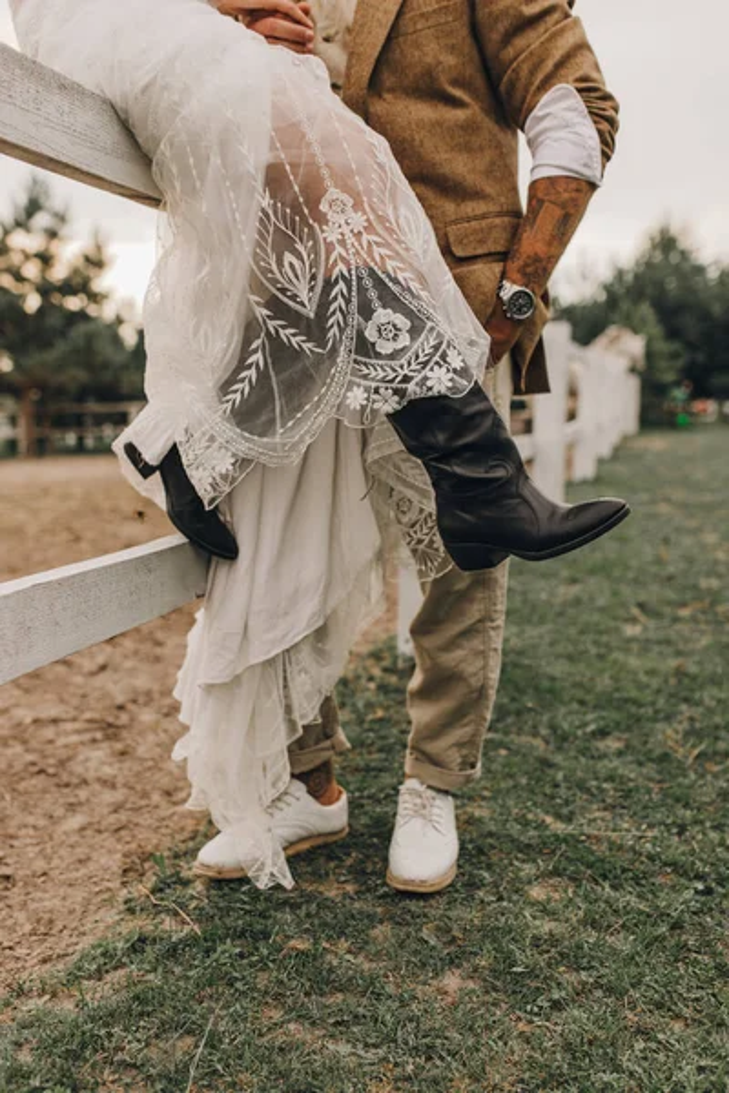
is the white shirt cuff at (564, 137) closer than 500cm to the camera Yes
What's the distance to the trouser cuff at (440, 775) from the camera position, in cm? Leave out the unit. 233.1
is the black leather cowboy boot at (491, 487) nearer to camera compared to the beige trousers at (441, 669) Yes
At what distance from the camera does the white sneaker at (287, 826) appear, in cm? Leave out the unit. 232.5
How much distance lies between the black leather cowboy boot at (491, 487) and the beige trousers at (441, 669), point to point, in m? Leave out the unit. 0.475
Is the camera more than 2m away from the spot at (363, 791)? Yes
